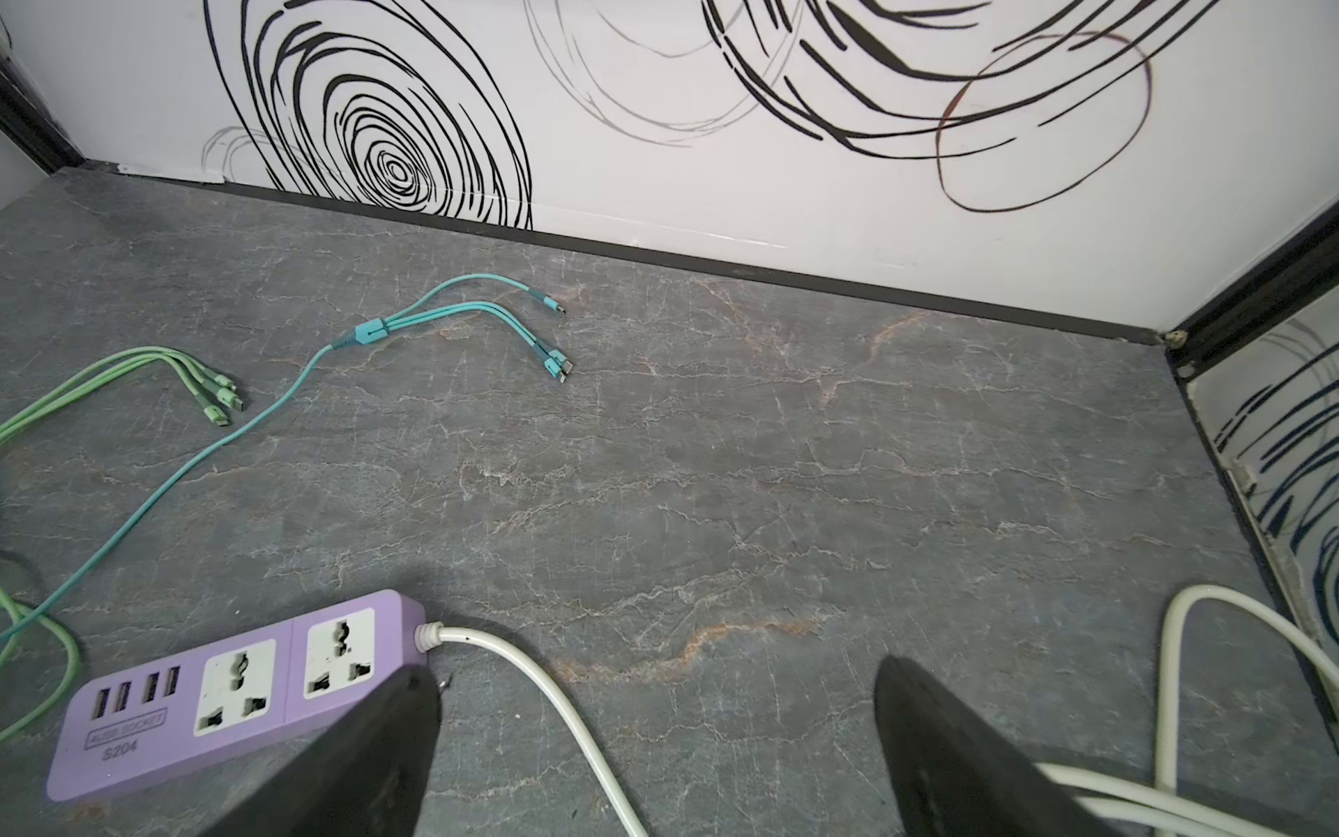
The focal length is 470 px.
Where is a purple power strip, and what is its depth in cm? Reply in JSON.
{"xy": [146, 730], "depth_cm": 22.8}
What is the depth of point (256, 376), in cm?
37.2
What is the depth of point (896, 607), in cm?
28.3
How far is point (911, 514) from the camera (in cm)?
31.3
